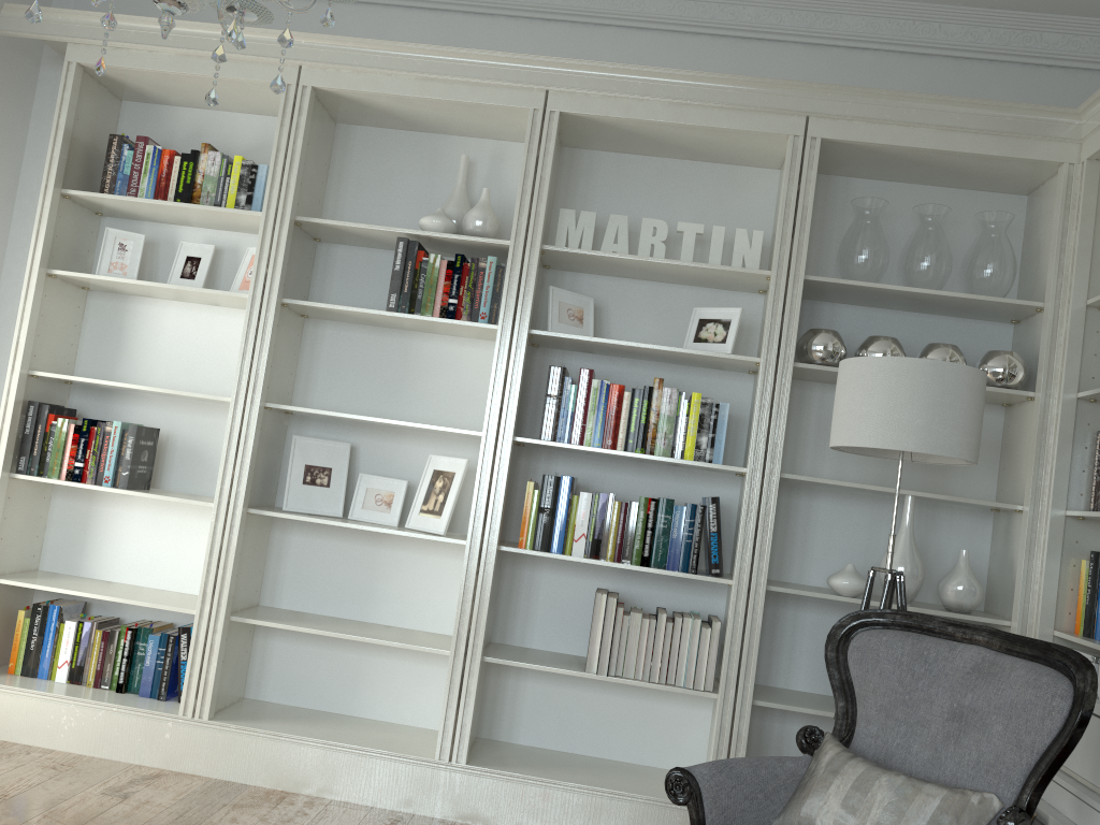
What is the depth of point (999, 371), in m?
3.417
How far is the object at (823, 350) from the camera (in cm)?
355.2
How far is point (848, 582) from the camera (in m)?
3.384
